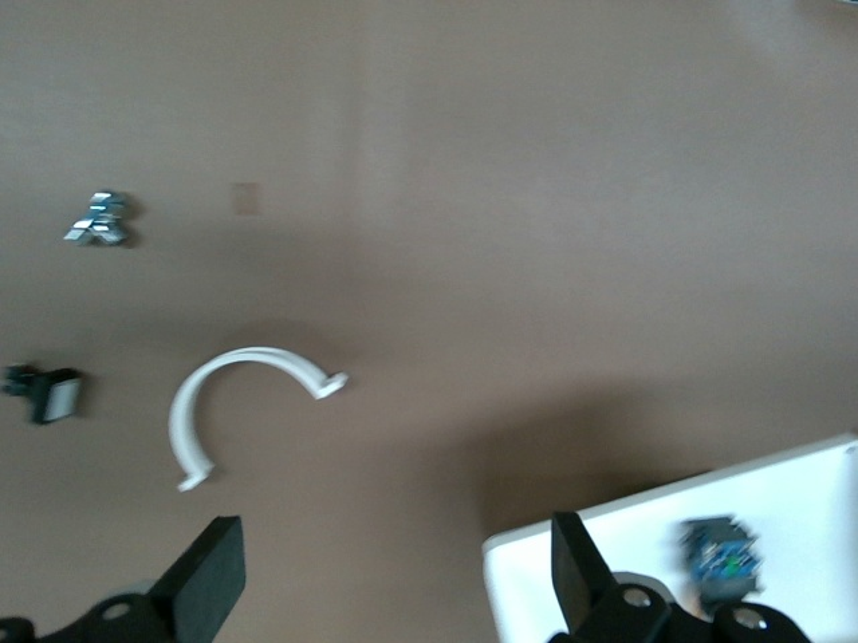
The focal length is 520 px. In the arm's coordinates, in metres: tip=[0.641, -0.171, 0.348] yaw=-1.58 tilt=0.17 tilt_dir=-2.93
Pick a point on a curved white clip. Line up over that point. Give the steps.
Curved white clip: at (302, 369)
Going straight down, the gripper lands at: (408, 300)
Offset right in the picture: about -0.106 m
Offset up in the picture: about -0.063 m
Picture right, in the arm's axes = (cos(yaw), sin(yaw)) = (cos(-1.58), sin(-1.58)) = (-0.009, -1.000)
Picture up, in the arm's axes = (-sin(yaw), cos(yaw)) = (1.000, -0.009)
Move = offset right * picture right + offset up * picture up = -0.106 * (-0.009, -1.000) + (-0.063) * (1.000, -0.009) = (-0.062, 0.107) m
New position = tip + move = (0.641, -0.171) + (-0.062, 0.107) = (0.579, -0.064) m
Distance to move = sqrt((-0.062)^2 + 0.107^2) = 0.124 m
Lined up to begin with (within 0.02 m)? 0.124 >= 0.02, so no
